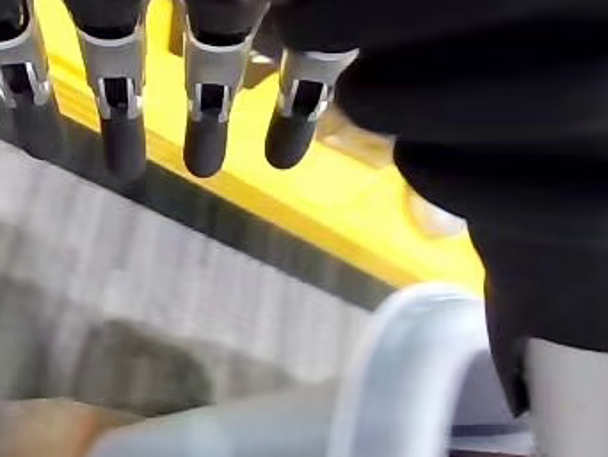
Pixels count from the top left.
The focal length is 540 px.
Report the depth value at the spot at pixel (123, 31). Give it in inches. Just the number. 5.0
Report the depth value at the spot at pixel (496, 361). Give it in inches. Just the number. 4.0
Report the depth value at the spot at pixel (242, 331). Give it in inches. Just the number. 27.2
Report the depth value at the spot at pixel (180, 349). Give it in inches. Just the number. 24.6
